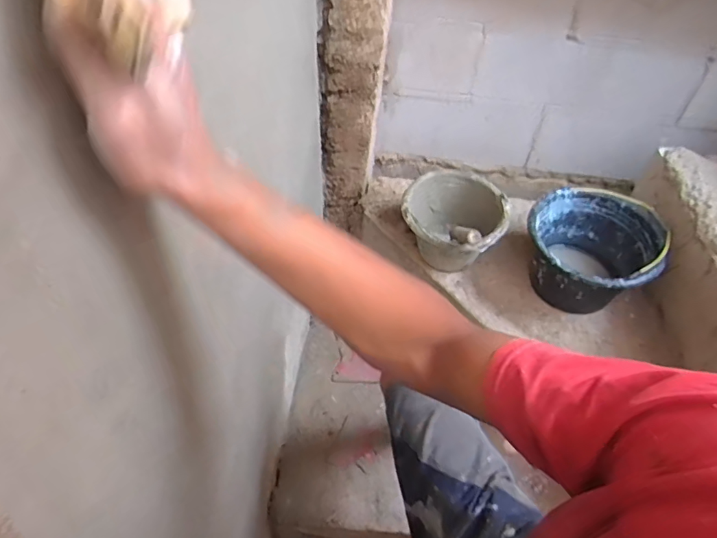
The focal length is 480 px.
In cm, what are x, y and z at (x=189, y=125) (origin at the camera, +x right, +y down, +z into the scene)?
(-10.5, -9.0, 30.7)

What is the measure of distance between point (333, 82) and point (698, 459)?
102.5cm

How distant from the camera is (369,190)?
1.367 meters

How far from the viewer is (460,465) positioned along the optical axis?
65.2 cm

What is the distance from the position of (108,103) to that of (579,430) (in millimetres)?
335

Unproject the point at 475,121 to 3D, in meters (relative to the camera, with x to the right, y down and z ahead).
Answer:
(0.341, -0.431, 1.379)

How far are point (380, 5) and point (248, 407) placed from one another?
0.804 meters

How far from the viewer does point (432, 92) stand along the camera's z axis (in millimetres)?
1324

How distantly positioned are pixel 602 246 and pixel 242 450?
942mm

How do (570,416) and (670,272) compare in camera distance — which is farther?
(670,272)

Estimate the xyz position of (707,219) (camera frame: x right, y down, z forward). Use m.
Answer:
(0.730, -0.104, 0.959)

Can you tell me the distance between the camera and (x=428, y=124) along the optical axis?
1.402 m

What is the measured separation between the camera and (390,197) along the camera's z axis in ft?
4.464

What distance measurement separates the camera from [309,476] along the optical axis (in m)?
1.149

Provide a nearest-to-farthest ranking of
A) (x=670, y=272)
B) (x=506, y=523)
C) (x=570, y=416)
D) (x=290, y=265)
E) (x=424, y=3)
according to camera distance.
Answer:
(x=570, y=416) → (x=290, y=265) → (x=506, y=523) → (x=670, y=272) → (x=424, y=3)

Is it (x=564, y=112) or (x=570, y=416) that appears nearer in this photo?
(x=570, y=416)

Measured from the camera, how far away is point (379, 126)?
143.5cm

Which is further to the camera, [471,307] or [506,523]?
[471,307]

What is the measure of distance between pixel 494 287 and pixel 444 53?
62.9 cm

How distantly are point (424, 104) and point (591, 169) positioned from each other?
0.604 m

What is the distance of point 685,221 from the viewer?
1.003m

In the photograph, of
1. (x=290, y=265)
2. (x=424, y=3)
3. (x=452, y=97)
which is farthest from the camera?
(x=452, y=97)

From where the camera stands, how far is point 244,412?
790 millimetres
